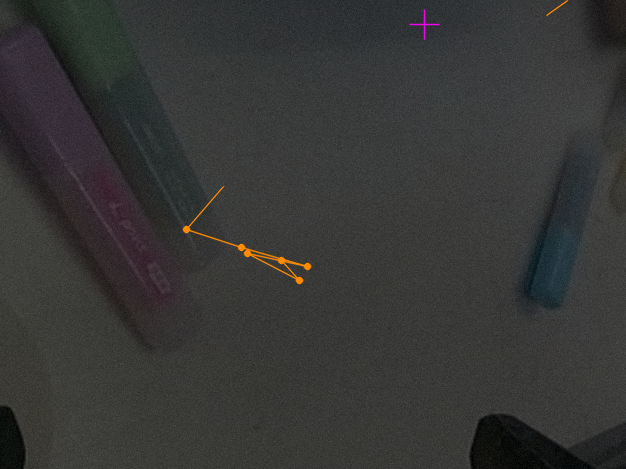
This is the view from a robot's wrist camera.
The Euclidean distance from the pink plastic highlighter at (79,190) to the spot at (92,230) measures 1.4 cm.
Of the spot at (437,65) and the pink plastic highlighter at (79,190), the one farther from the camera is the spot at (437,65).
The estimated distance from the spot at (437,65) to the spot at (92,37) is 20.8 cm.
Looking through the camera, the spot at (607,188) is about 56.0 cm away.
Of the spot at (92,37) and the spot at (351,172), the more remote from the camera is the spot at (351,172).
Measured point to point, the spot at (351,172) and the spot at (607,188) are 25.1 cm apart.
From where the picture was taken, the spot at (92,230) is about 27.2 cm away.
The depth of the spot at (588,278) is 53.9 cm.
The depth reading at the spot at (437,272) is 42.4 cm.
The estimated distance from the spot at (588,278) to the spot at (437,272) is 16.1 cm.
